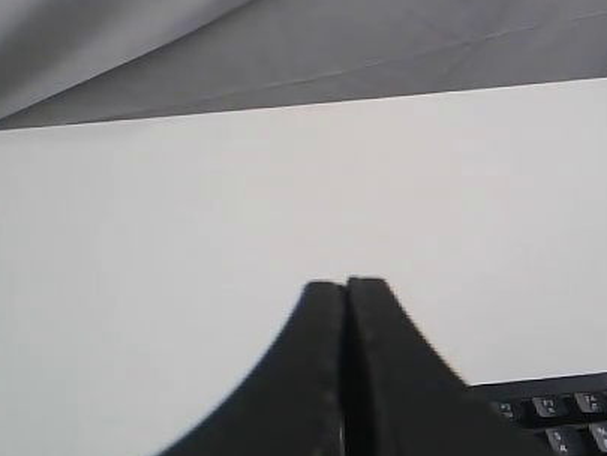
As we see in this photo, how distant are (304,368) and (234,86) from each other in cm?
95.6

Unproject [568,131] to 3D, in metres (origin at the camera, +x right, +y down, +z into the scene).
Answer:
(0.203, -0.074, 0.553)

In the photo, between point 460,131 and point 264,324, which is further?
point 460,131

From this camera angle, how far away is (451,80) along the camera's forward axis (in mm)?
1051

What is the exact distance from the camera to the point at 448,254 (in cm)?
45.4

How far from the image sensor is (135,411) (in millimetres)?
374

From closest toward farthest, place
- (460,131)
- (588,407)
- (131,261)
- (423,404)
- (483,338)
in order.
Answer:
(423,404) < (588,407) < (483,338) < (131,261) < (460,131)

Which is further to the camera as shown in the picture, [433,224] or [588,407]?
[433,224]

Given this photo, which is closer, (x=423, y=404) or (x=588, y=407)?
(x=423, y=404)

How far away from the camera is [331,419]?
0.08 m

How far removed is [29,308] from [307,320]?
38.1 centimetres

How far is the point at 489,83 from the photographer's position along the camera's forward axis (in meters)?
1.06

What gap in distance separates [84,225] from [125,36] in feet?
1.67

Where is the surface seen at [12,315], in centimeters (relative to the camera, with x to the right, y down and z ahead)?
(-16.6, 4.9, 44.1)

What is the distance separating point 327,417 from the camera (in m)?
0.08

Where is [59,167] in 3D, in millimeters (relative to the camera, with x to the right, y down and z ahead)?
(-184, -47, 568)

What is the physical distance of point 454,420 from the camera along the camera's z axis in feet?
0.24

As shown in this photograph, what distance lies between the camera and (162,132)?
0.60m

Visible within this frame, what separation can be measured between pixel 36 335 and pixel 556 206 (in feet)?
1.08

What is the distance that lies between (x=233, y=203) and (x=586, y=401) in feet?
0.89

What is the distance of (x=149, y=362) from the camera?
401 millimetres

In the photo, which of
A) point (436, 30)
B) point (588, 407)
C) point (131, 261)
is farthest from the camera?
point (436, 30)

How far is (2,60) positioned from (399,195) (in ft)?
2.08
